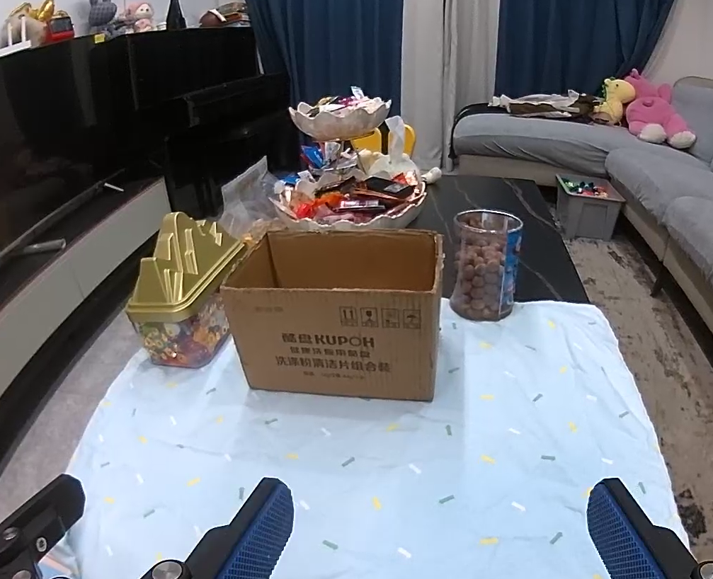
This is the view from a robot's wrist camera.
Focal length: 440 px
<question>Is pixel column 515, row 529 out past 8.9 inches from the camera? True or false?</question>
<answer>True.</answer>
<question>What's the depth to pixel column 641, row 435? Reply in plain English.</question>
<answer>Pixel column 641, row 435 sits about 15.4 inches away.</answer>
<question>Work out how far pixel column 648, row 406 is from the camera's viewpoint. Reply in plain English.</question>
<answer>Approximately 35.5 inches.</answer>
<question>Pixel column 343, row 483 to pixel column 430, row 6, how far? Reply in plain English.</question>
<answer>I'd say 106.7 inches.</answer>
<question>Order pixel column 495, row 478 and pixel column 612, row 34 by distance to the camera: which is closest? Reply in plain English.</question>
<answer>Pixel column 495, row 478, I think.</answer>
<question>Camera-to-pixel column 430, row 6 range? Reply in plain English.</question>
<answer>Maybe 88.7 inches.</answer>
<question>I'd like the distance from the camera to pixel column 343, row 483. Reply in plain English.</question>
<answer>Maybe 16.0 inches.</answer>
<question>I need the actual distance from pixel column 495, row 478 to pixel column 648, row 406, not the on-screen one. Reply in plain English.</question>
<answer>Around 31.5 inches.</answer>
